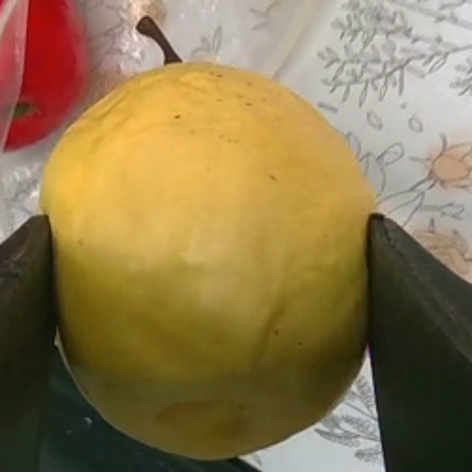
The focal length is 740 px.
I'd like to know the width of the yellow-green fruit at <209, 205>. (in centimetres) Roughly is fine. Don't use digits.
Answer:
five centimetres
